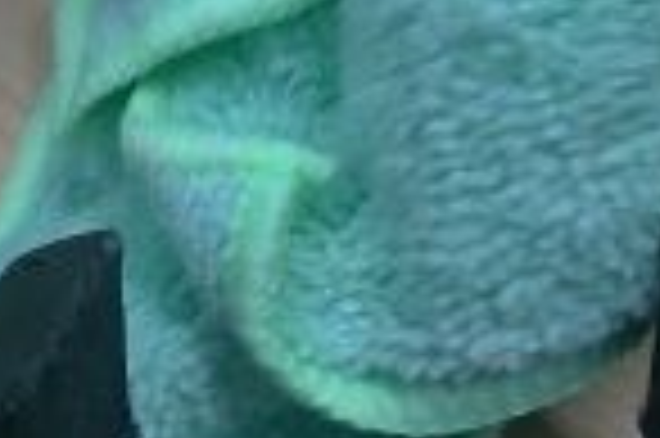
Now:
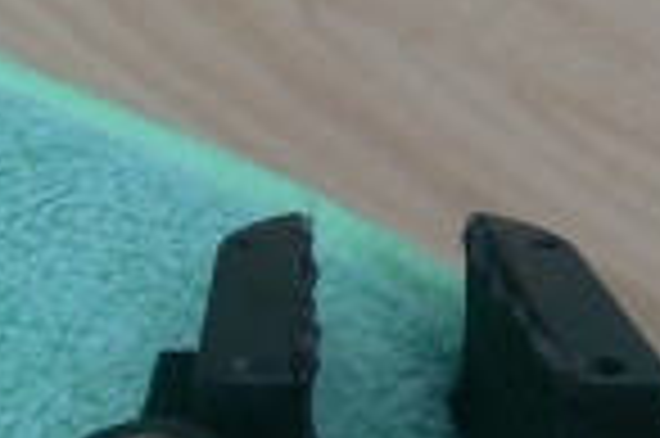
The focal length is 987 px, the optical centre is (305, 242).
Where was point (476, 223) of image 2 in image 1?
on the gripper
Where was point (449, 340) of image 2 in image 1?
on the gripper
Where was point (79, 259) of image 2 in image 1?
out of view
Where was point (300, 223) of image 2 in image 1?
on the gripper
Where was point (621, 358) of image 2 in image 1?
on the gripper
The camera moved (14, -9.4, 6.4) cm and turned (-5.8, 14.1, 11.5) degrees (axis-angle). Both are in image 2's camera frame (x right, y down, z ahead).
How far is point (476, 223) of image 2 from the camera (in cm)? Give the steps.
In image 1: it moves with the camera, so can't triangulate
Depth by eye ≈ 9.4 cm
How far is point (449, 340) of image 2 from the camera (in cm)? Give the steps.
In image 1: it moves with the camera, so can't triangulate
Depth by eye ≈ 9.7 cm
